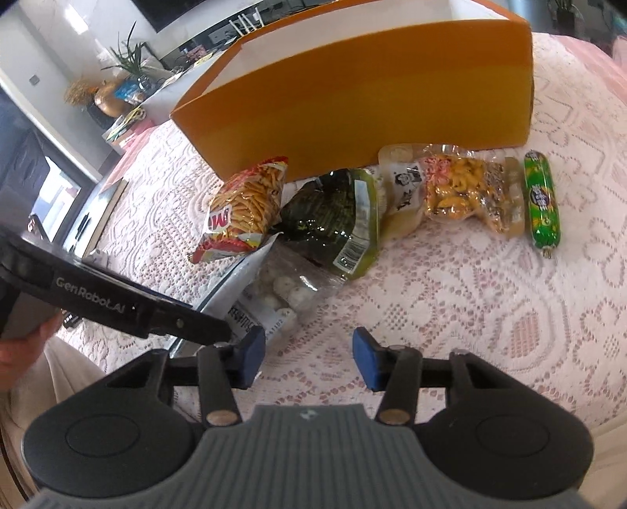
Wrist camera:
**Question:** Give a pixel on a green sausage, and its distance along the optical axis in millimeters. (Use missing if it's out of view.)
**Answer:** column 542, row 200, 143 millimeters

